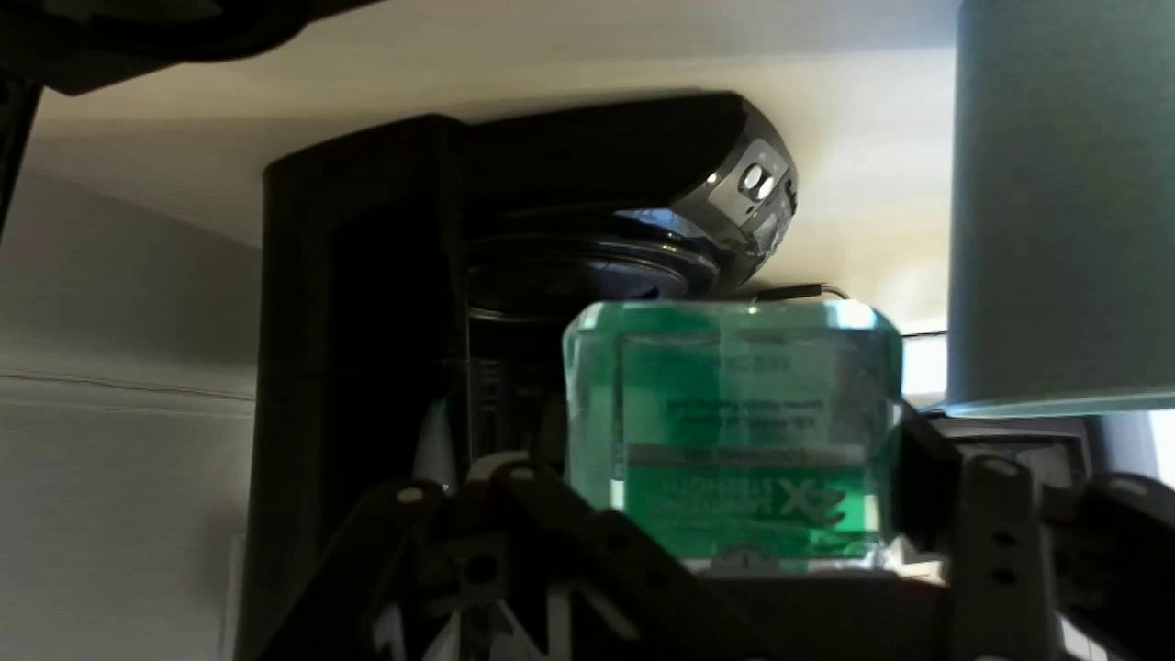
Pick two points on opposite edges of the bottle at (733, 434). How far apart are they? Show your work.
Actual span ≈ 6.7 cm
Opposite edges: (568, 436), (895, 434)
Span in pixels = √((895 − 568)² + (436 − 434)²) = 327 px
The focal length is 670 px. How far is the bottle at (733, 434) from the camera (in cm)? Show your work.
Distance from the camera = focal length × actual span ÷ span in pixels = 670 × 6.7 ÷ 327 = 13.7 cm
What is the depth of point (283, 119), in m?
0.278
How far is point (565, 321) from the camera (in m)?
0.406
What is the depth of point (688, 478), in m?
0.137
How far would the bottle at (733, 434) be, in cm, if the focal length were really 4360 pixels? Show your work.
Distance from the camera = focal length × actual span ÷ span in pixels = 4360 × 6.7 ÷ 327 = 89.3 cm
